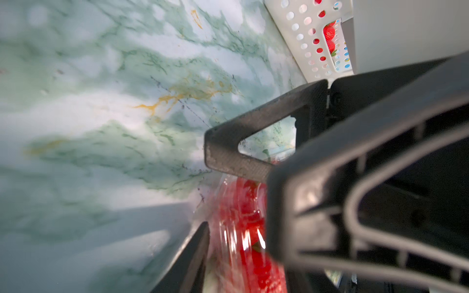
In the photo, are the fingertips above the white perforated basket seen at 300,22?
no
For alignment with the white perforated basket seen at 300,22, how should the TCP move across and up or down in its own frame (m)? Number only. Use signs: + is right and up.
0.071, 0.115
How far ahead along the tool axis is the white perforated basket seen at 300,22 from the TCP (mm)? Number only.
177
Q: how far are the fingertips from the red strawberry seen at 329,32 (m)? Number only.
0.233
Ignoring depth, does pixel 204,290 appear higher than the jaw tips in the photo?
no
